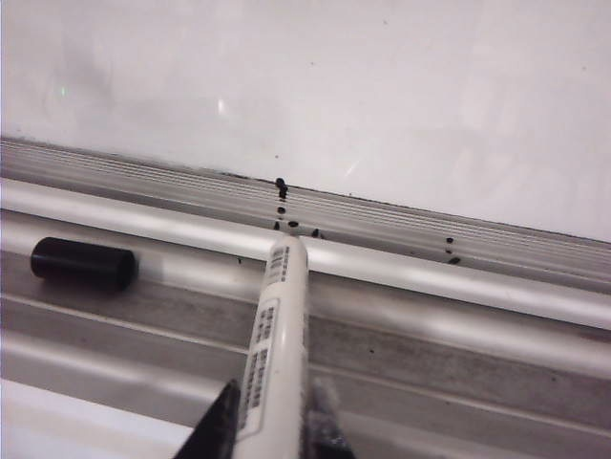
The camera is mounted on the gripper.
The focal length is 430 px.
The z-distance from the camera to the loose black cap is 6.1 inches.
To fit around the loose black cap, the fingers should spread 0.6 inches.
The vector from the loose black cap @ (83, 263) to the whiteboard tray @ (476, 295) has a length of 5.6 inches.
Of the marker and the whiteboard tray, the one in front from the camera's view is the marker.
